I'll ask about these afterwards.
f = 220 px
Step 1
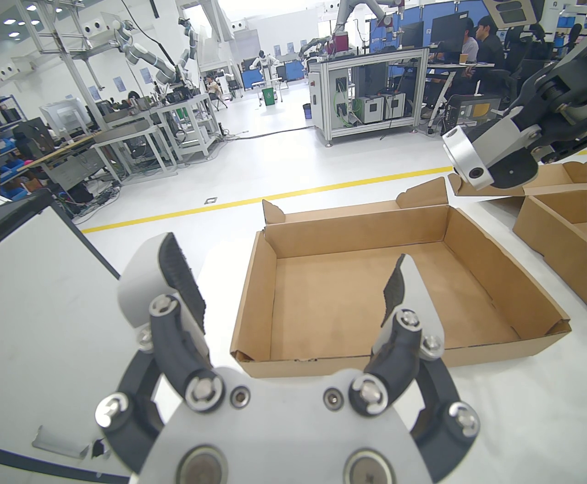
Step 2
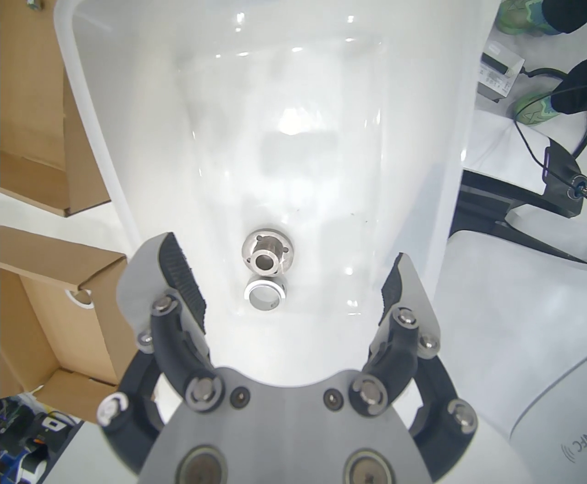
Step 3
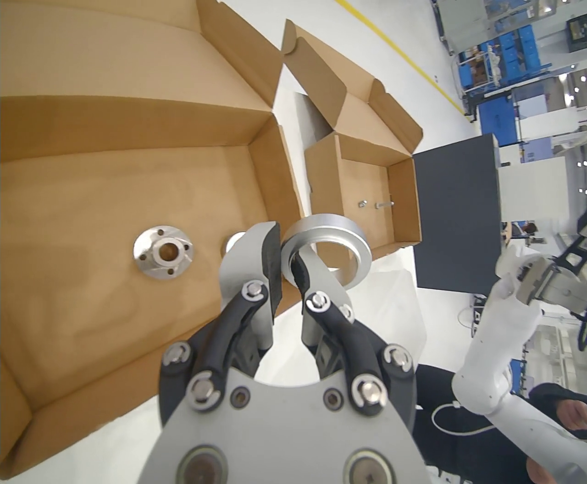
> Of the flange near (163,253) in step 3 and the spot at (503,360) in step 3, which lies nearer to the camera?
the flange near (163,253) in step 3
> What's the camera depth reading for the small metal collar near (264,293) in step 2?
approximately 26.1 centimeters
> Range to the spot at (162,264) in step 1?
approximately 8.5 centimeters
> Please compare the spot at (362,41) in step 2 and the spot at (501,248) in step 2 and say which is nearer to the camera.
the spot at (362,41) in step 2
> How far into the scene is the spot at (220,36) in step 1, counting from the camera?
approximately 494.4 centimeters
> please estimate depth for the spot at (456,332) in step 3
approximately 393.2 centimeters
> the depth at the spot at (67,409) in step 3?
approximately 15.9 centimeters
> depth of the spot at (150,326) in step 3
approximately 22.0 centimeters
